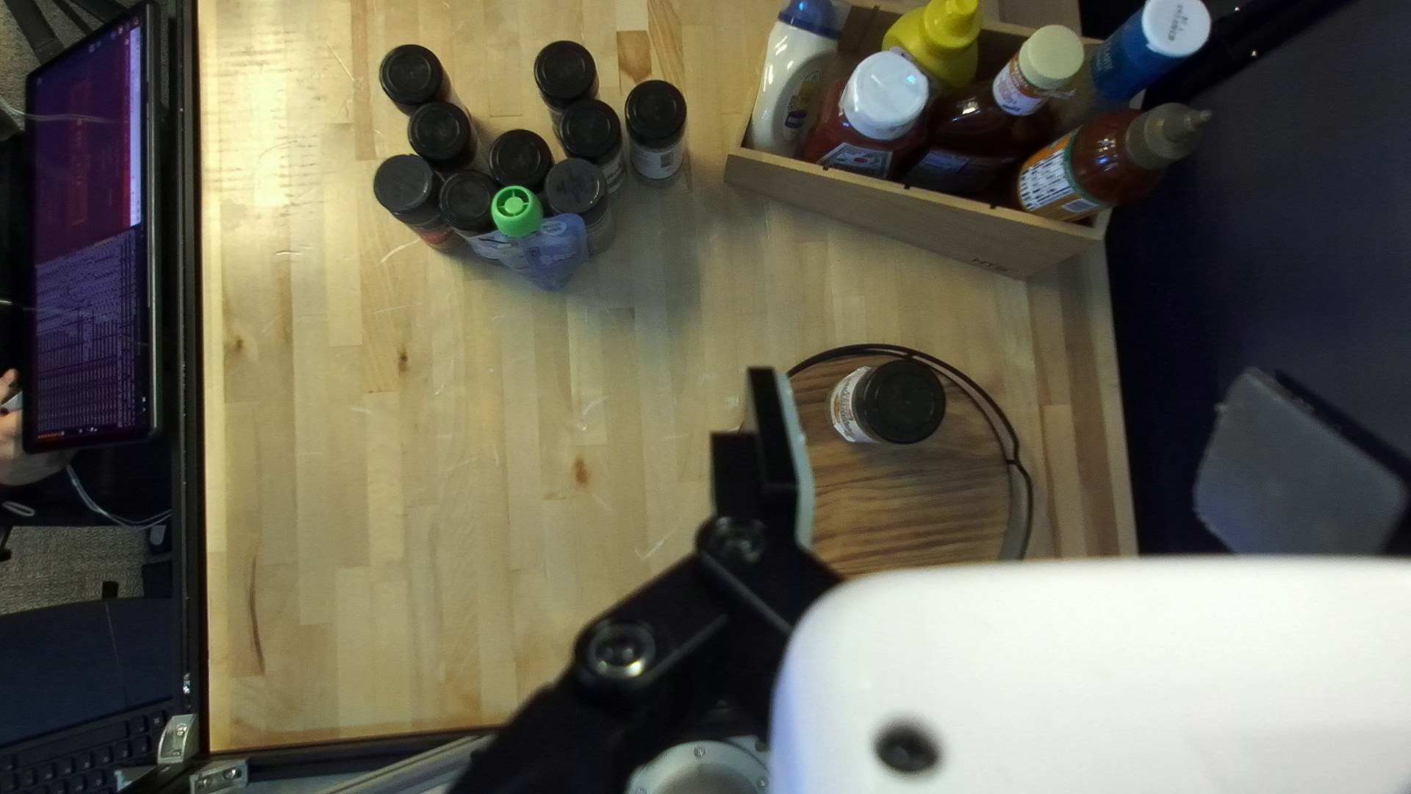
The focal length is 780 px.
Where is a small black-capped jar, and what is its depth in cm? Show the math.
Pixel: (438, 128)
Opposite edges: (414, 112), (473, 158)
Apparent span = √((473 - 414)² + (158 - 112)²) = 75 px
True span ≈ 5.1 cm
Distance from the camera = focal length × true span / apparent span = 780 × 5.1 / 75 = 53.0 cm
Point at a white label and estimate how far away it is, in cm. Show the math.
Pixel: (849, 158)
Opposite edges: (825, 154), (890, 165)
Apparent span = √((890 - 825)² + (165 - 154)²) = 66 px
True span ≈ 5.0 cm
Distance from the camera = focal length × true span / apparent span = 780 × 5.0 / 66 = 59.1 cm
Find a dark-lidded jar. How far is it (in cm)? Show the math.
Pixel: (414, 76)
Opposite edges: (384, 89), (441, 64)
Apparent span = √((441 - 384)² + (89 - 64)²) = 62 px
True span ≈ 4.4 cm
Distance from the camera = focal length × true span / apparent span = 780 × 4.4 / 62 = 55.4 cm
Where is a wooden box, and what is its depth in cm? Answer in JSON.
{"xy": [977, 232], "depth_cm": 58.9}
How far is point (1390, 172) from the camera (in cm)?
58.3
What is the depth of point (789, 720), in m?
0.07
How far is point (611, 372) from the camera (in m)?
0.65
